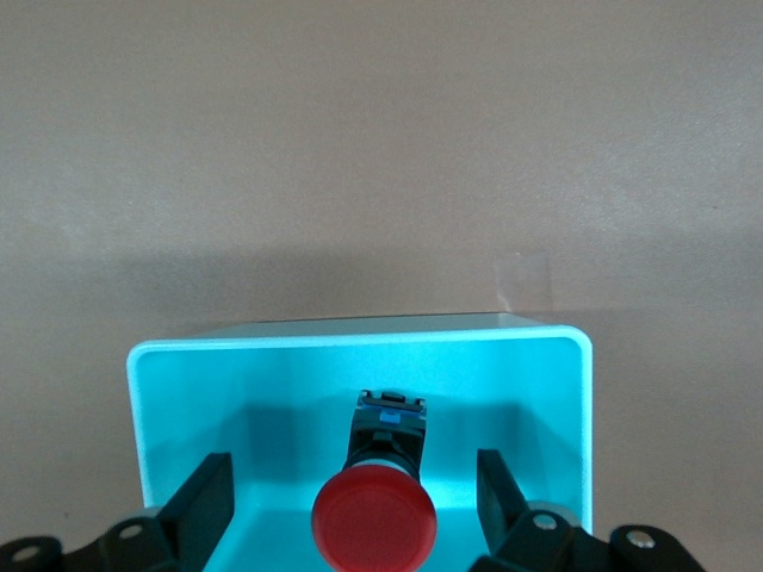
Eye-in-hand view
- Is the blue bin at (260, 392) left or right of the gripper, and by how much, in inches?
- left: 1.9 inches
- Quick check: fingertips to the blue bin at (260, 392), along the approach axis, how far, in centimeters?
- 5.6 centimeters
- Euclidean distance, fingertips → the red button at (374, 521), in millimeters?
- 28 millimeters
